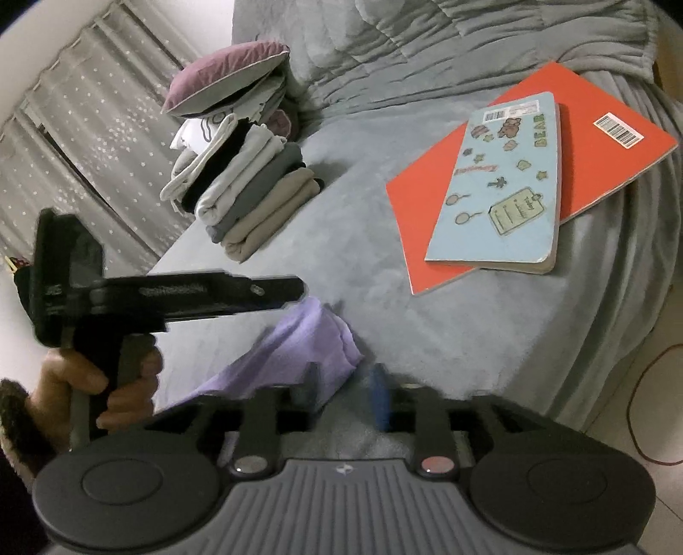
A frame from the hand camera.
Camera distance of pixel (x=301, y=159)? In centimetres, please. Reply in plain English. Pixel (x=301, y=159) lies at roughly 46.7 cm from the camera.
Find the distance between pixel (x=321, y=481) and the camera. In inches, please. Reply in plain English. The estimated depth of pixel (x=321, y=481) from the camera is 2.1 in.
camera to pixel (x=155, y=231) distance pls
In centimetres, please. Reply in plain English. Pixel (x=155, y=231) lies at roughly 238.9 cm from the camera.
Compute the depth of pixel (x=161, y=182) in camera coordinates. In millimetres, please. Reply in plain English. Seen from the camera, pixel (x=161, y=182) lies at a depth of 2262 mm.
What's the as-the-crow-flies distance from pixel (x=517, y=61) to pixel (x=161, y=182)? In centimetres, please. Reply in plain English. Measured in 3D, the distance from pixel (x=517, y=61) to pixel (x=161, y=182) is 275.6 cm.
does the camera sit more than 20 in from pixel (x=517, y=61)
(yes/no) no
